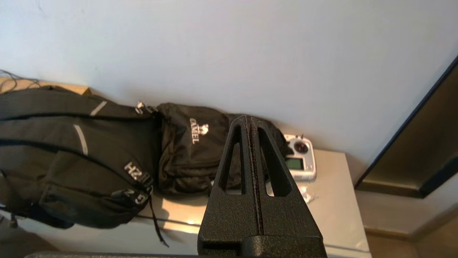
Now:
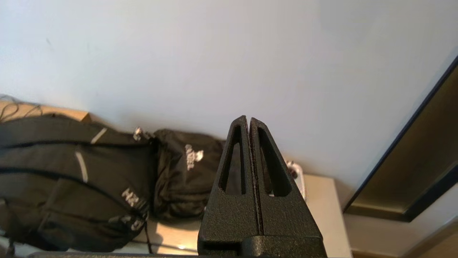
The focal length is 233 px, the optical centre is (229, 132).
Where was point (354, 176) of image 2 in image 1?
[366, 151]
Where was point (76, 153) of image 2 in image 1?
[75, 126]
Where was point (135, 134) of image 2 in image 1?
[137, 107]
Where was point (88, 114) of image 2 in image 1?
[89, 89]
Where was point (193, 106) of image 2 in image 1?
[196, 77]
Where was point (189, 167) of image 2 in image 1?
[194, 140]
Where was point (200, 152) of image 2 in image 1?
[205, 126]
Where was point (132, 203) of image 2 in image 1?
[136, 177]
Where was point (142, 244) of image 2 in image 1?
[148, 219]
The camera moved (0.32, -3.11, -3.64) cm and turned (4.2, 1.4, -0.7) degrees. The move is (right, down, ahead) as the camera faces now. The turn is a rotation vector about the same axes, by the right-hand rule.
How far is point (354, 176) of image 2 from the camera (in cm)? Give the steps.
In image 1: (366, 151)
Lens distortion: small
With the camera's turn undone = (366, 151) rotated by (-4.2, -1.4, 0.7) degrees = (359, 170)
Parallax in y = 170 - 176 = -6 px, too small to triangulate
Depth ≈ 85.2 cm
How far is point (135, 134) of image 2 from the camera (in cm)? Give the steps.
In image 1: (137, 107)
Lens distortion: small
With the camera's turn undone = (137, 107) rotated by (-4.2, -1.4, 0.7) degrees = (131, 123)
Parallax in y = 123 - 134 = -11 px
Pixels from centre = 123 - 132 = -9 px
Depth = (focal length * move down - pixels from centre * move ahead) / parallax = (233 * (-3.11) - (-9) * (-3.64)) / (-11) = (-724.63 - 32.76) / (-11) = -757.39 / (-11) = 68.9 cm
